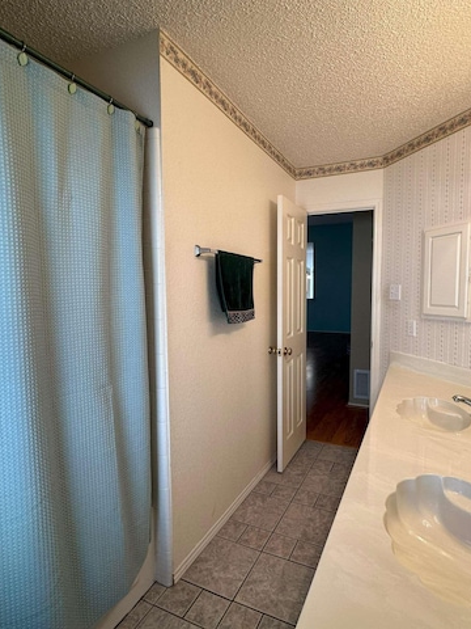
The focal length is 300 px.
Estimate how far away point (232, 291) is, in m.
1.60
